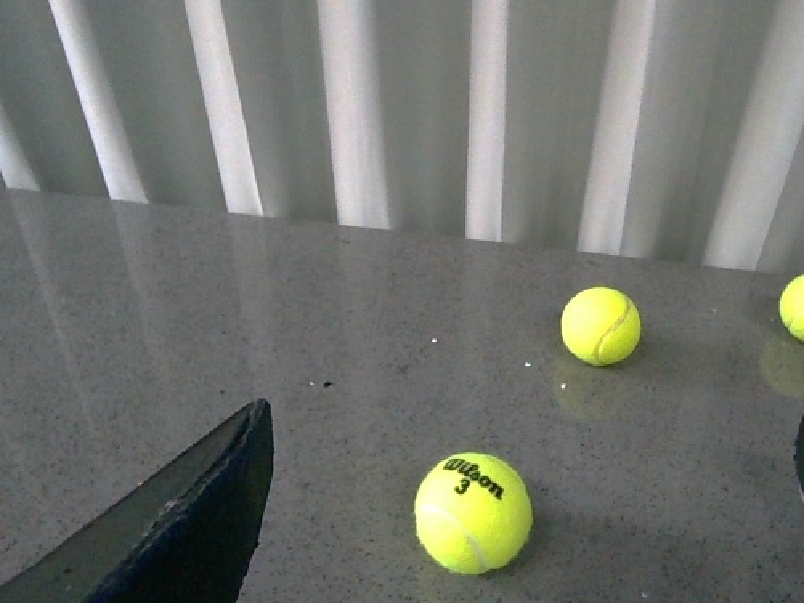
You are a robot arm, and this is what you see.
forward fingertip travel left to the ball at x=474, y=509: 17 centimeters.
